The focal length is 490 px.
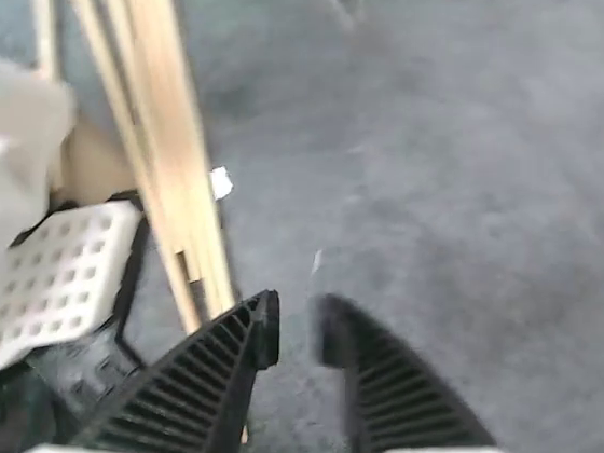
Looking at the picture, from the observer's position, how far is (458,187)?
0.191 m

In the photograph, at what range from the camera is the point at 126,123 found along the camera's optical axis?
0.204 metres

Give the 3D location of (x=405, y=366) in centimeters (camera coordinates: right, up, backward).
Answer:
(2.1, -2.8, -10.0)

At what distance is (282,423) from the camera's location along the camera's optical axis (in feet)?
0.681

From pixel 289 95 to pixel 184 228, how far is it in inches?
2.73

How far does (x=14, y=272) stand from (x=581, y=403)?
9.29 inches

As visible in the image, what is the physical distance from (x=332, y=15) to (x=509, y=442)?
18.3 centimetres

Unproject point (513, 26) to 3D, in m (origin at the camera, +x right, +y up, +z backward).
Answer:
(0.079, 0.075, -0.184)

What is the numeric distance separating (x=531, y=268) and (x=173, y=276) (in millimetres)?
145

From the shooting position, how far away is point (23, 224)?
0.188 m

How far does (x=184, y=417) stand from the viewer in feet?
0.282

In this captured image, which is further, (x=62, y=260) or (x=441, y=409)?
(x=62, y=260)

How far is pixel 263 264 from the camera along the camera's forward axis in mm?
202

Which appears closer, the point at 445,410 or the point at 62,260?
the point at 445,410

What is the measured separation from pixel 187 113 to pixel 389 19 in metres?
0.088

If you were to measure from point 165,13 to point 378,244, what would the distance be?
0.413ft

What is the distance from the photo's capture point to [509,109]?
0.187m

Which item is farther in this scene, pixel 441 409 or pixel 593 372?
pixel 593 372

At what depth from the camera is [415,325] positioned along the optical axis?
198mm

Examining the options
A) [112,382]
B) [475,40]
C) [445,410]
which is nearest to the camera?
[445,410]

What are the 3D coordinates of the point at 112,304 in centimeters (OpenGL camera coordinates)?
(-8.1, -3.3, -21.0)

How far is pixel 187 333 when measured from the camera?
0.686 ft

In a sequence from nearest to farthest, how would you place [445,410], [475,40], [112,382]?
[445,410] < [475,40] < [112,382]
